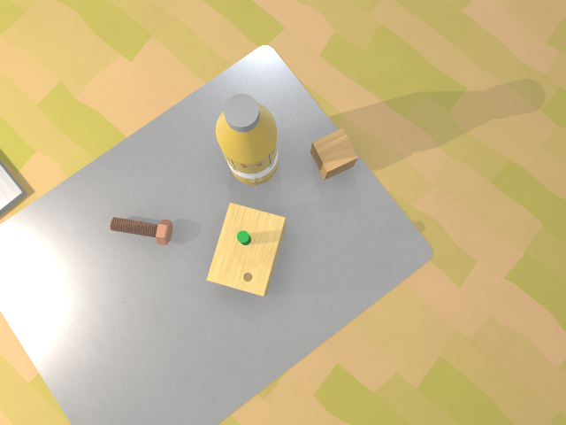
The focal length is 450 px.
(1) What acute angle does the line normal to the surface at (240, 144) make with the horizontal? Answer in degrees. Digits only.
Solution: 27
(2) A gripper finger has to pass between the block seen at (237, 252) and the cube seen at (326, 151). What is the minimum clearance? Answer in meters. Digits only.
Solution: 0.072
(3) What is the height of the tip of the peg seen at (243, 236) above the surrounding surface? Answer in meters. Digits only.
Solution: 0.027
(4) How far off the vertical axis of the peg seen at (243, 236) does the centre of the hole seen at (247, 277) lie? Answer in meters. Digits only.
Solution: 0.037
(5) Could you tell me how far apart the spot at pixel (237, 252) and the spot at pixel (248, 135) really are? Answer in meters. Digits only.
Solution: 0.116
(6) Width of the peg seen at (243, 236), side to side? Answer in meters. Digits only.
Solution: 0.011
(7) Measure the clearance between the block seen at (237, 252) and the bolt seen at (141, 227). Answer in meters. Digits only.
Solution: 0.065
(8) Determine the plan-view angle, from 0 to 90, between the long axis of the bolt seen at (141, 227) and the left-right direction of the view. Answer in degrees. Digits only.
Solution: 9
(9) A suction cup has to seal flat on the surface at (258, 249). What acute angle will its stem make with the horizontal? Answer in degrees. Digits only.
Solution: 90
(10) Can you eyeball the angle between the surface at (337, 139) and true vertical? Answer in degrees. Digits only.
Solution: 90
